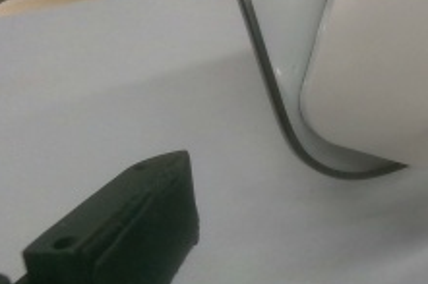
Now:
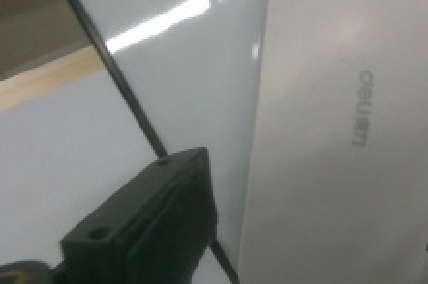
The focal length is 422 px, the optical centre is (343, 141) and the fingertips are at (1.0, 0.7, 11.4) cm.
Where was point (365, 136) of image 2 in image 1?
out of view
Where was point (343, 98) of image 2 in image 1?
out of view
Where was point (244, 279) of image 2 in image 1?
[312, 102]
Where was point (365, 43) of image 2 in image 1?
out of view
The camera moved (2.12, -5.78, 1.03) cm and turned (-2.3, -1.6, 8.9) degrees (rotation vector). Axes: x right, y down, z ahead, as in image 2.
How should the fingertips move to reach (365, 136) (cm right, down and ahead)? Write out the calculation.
Match in image 1: out of view, so can't triangulate
Depth ≈ 13.4 cm
Right of the camera = (x - centre x) × depth / focal length = (365 - 343) × 13.4 / 422 = 0.7 cm
Down from the camera = (y - centre y) × depth / focal length = (136 - 141) × 13.4 / 422 = -0.2 cm
From the fingertips = (right, down, depth) - fingertips = (0.7, -0.2, 13.4) - (1.0, 0.7, 11.4) = (-0.3, -0.9, 2.0) cm
Between the fingers? no
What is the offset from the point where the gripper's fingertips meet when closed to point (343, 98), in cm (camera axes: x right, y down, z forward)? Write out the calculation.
Match in image 1: out of view, so can't triangulate
Depth ≈ 13.2 cm
Right of the camera = (x - centre x) × depth / focal length = (343 - 343) × 13.2 / 422 = 0.0 cm
Down from the camera = (y - centre y) × depth / focal length = (98 - 141) × 13.2 / 422 = -1.3 cm
From the fingertips = (right, down, depth) - fingertips = (0.0, -1.3, 13.2) - (1.0, 0.7, 11.4) = (-1.0, -2.0, 1.8) cm
Between the fingers? no
